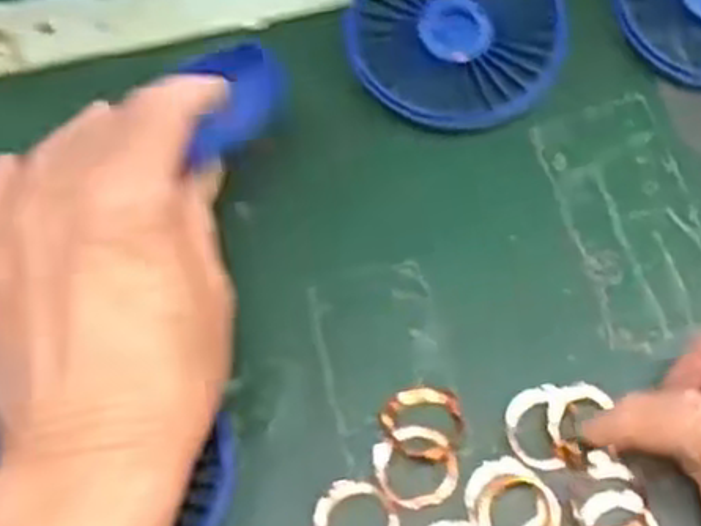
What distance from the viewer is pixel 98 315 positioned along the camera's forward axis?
0.321 metres

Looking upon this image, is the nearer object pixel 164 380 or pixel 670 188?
pixel 164 380

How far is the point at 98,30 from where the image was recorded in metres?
0.481

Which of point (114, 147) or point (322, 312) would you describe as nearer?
point (114, 147)

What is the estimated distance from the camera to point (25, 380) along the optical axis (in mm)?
324

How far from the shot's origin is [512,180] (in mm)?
423

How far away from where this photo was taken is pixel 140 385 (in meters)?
0.320

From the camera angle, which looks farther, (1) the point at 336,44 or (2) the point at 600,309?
(1) the point at 336,44

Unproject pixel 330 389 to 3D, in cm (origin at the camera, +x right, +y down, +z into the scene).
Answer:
(-0.7, 4.6, 39.8)

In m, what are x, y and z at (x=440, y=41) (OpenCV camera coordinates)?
(0.037, -0.090, 0.438)

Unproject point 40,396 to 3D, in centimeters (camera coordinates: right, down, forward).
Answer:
(-8.6, 3.7, 31.9)

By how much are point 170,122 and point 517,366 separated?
15.0 centimetres

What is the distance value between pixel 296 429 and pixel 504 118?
14.6 cm

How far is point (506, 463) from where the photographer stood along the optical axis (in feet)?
1.226

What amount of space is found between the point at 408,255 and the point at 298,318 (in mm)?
48

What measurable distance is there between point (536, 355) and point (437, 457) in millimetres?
55

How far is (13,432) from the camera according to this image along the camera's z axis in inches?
12.67

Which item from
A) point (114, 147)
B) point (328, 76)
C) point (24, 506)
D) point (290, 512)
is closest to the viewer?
point (24, 506)

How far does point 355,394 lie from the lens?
1.303 feet

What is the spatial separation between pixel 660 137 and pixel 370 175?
0.386 feet

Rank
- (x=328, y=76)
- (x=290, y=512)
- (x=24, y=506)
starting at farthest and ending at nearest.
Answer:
(x=328, y=76)
(x=290, y=512)
(x=24, y=506)

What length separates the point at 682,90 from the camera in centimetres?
43.0

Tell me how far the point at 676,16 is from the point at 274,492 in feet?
0.812
